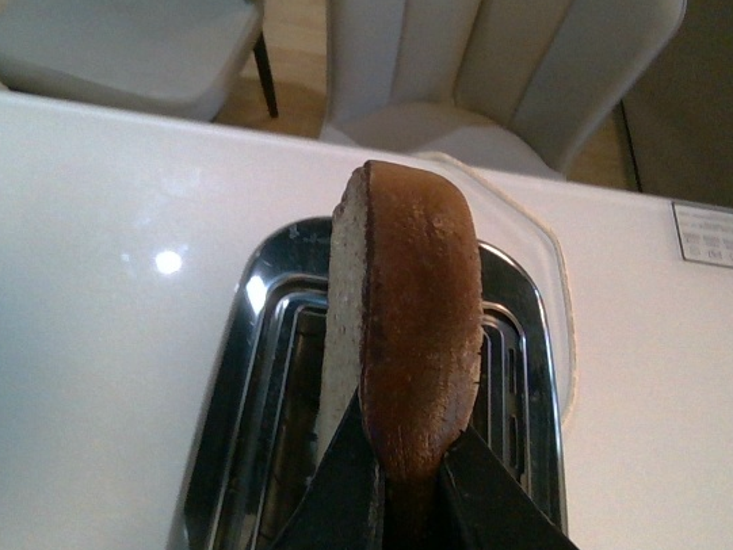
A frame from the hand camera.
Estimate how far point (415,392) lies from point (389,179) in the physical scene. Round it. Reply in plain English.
My estimate is 0.04 meters.
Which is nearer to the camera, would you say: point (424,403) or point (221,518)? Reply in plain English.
Point (424,403).
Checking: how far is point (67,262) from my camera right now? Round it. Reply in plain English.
About 0.46 meters.
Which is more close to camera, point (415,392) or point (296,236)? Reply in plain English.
I'd say point (415,392).
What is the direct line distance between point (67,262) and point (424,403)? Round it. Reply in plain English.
The distance is about 0.47 meters.
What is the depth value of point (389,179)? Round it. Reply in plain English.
The camera is 0.10 meters from point (389,179).
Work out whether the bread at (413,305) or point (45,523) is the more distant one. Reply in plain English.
It would be point (45,523).
